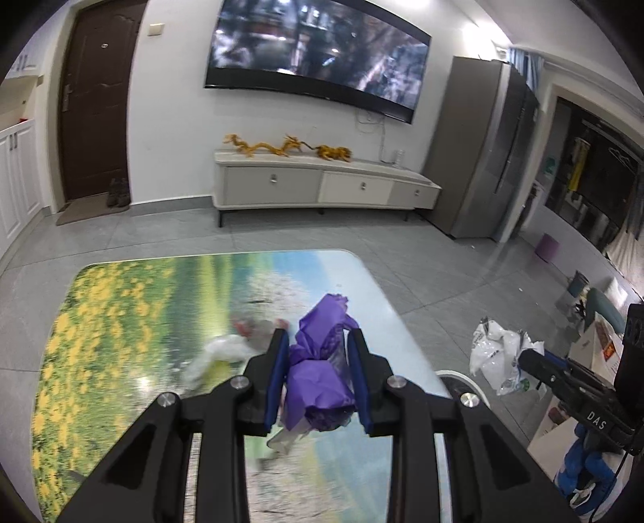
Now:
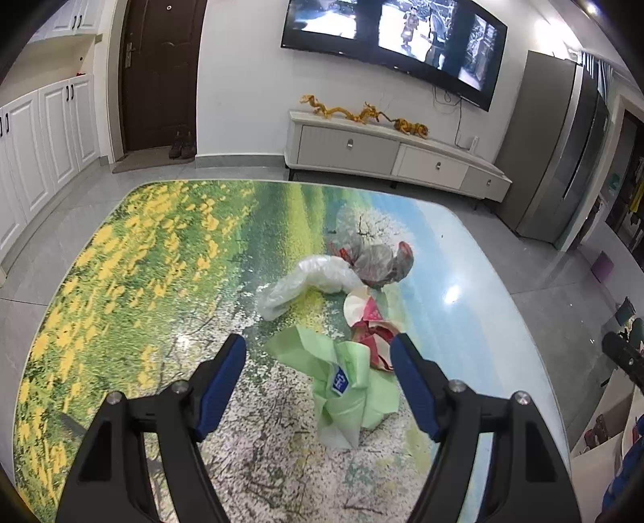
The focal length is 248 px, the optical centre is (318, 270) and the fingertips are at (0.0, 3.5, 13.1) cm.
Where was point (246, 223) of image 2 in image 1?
[170, 306]
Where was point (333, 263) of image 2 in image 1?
[229, 342]
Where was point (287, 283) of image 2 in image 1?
[199, 361]
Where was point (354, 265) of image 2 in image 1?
[248, 337]
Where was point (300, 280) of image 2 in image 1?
[208, 359]
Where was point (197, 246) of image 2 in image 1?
[135, 332]
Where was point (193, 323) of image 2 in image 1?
[143, 396]
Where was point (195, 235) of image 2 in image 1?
[132, 321]
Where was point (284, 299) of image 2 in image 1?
[199, 374]
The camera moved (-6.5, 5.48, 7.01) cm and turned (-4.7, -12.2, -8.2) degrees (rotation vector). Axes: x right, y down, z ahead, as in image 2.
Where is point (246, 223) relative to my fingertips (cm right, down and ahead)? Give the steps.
In image 1: (170, 306)
Lens distortion: too large to triangulate
Depth by eye: about 28.9 cm
Right of the camera: about -8.7 cm
Down from the camera: about -5.7 cm
Offset = (right, down, depth) - fingertips = (-8.7, -5.7, 28.9) - (0.0, 3.5, 13.1) = (-8.7, -9.2, 15.8) cm
Would closing now pinch that exact spot? no
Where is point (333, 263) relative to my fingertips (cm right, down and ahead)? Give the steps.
In image 1: (229, 342)
Lens distortion: too large to triangulate
Depth by eye: about 21.5 cm
Right of the camera = (x - centre x) * depth / focal length = (333 - 318) * 21.5 / 248 = 1.3 cm
Down from the camera = (y - centre y) * depth / focal length = (263 - 270) * 21.5 / 248 = -0.6 cm
Offset = (right, down, depth) - fingertips = (1.3, -0.6, 21.5) - (0.0, 3.5, 13.1) = (1.3, -4.1, 8.4) cm
Would closing now pinch that exact spot? no
